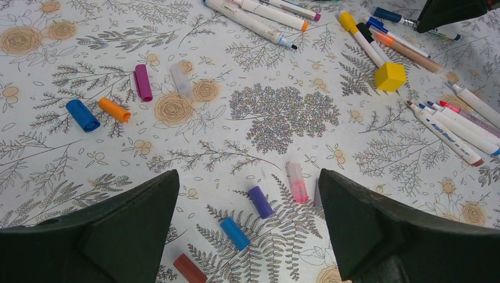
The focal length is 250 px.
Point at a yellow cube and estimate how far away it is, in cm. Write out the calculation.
Location: (390, 75)
Endpoints: (388, 91), (392, 62)
Span in the image = √((392 - 388)² + (91 - 62)²) = 29 px
Physical span ≈ 3.5 cm
Depth = focal length · physical span / span in the image = 250 · 3.5 / 29 = 30.2 cm
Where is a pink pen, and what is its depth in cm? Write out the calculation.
Location: (297, 185)
Endpoints: (292, 163), (301, 202)
Span in the image = √((301 - 292)² + (202 - 163)²) = 40 px
Physical span ≈ 4.0 cm
Depth = focal length · physical span / span in the image = 250 · 4.0 / 40 = 25.0 cm
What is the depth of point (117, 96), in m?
0.27
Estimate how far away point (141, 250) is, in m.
0.10
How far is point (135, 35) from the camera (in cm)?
30.0
